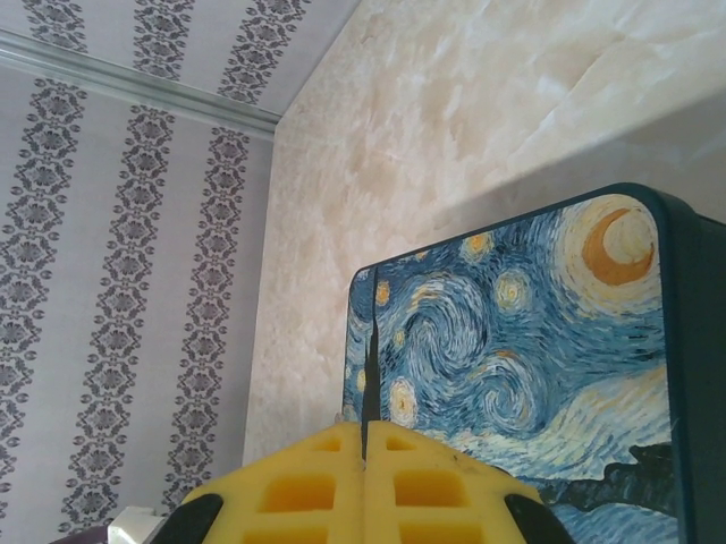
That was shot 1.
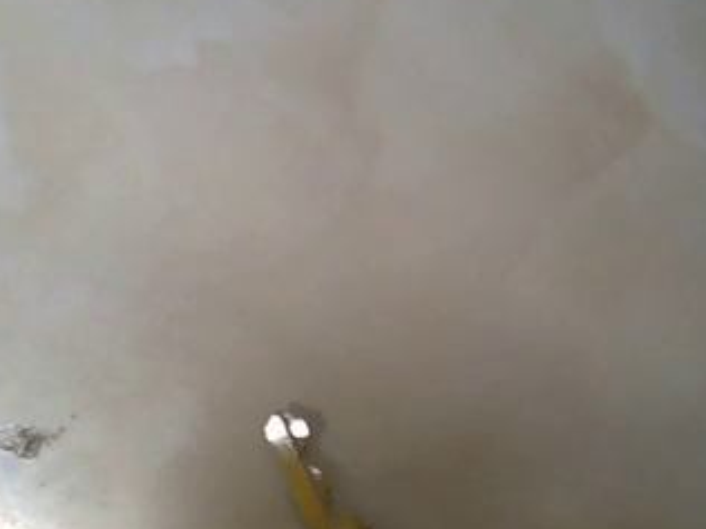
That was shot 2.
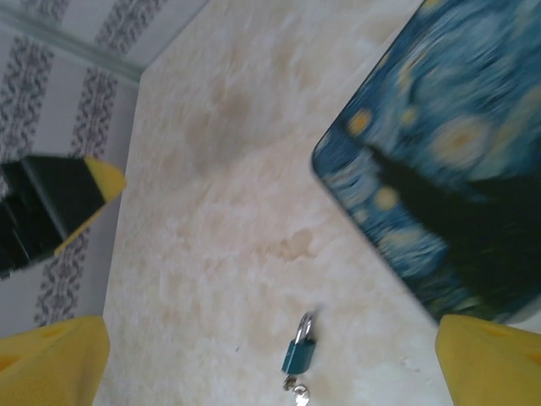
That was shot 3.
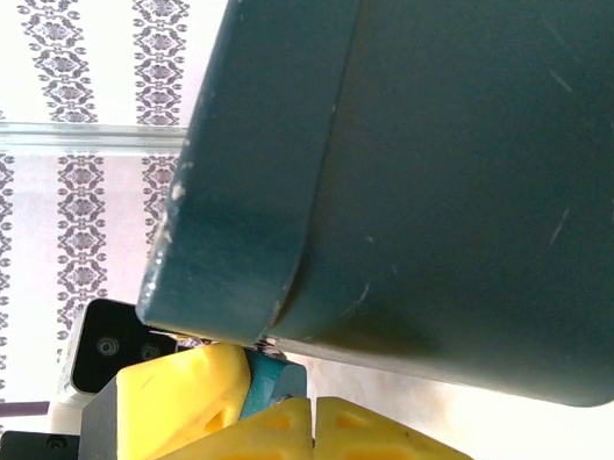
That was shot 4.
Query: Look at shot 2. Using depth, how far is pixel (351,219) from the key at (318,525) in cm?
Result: About 3.2 centimetres
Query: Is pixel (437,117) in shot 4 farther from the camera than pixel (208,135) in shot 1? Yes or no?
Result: No
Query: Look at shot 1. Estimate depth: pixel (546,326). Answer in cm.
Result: About 13.1 centimetres
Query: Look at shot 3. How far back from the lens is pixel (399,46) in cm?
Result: About 17.2 centimetres
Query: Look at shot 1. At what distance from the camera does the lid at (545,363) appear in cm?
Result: About 13.0 centimetres
